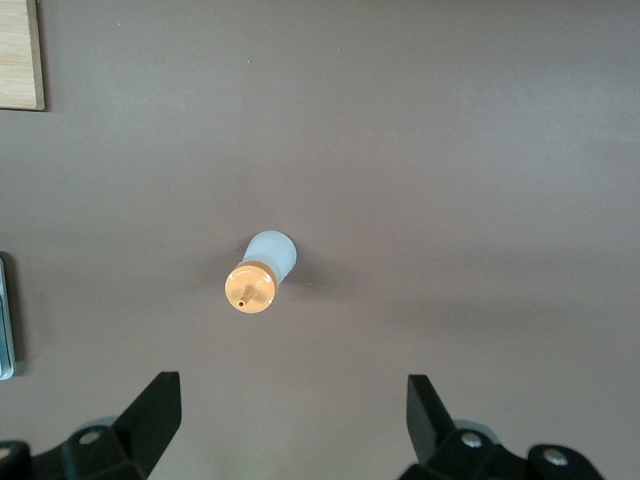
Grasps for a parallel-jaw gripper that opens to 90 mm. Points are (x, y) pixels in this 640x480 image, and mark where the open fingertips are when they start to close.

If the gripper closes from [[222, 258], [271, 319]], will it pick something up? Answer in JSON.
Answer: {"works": true}

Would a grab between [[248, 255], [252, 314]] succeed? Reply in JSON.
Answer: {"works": true}

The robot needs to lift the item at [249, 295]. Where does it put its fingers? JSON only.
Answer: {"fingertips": [[224, 264], [283, 299]]}

